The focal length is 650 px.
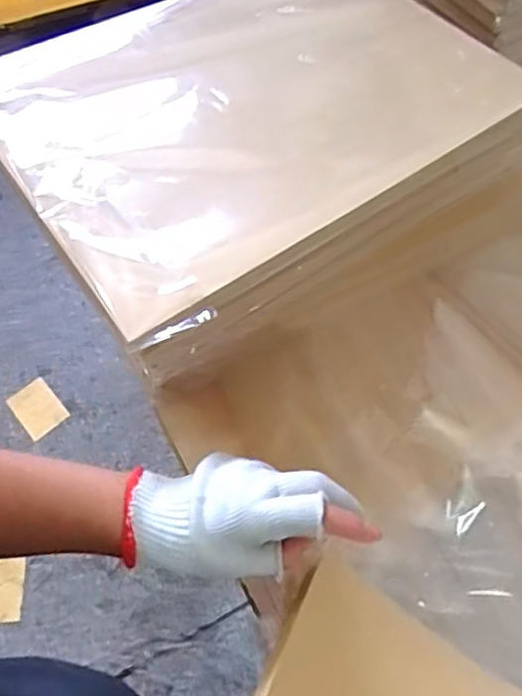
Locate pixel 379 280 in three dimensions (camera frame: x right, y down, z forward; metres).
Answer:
(0.116, -0.068, 0.646)

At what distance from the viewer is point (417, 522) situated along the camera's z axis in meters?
0.550

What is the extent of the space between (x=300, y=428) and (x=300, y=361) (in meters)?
0.063

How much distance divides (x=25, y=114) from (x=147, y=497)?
13.80 inches

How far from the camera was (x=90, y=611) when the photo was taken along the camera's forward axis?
1278 mm

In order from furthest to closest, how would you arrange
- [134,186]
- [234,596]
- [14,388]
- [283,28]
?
[14,388]
[234,596]
[283,28]
[134,186]

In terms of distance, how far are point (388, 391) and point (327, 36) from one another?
0.335 m

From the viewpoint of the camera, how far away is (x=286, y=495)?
403 millimetres

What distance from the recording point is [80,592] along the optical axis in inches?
50.82

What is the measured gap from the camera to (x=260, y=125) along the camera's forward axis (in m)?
0.548

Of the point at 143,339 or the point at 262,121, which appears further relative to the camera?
the point at 262,121

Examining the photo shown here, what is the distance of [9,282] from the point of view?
5.437 feet

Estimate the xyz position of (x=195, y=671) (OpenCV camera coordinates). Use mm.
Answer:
(-119, 580, 1225)

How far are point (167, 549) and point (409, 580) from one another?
0.694 feet

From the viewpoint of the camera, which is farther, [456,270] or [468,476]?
[456,270]

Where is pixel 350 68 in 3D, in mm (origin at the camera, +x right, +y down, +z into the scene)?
(80, -250, 569)

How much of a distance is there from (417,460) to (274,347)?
6.31 inches

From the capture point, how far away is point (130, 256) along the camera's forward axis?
501 mm

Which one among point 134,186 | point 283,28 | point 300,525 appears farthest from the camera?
point 283,28

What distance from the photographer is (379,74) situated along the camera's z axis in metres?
0.567

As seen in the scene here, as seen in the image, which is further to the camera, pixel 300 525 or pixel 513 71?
pixel 513 71

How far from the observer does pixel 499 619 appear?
51.1 cm

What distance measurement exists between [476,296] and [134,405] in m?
0.977
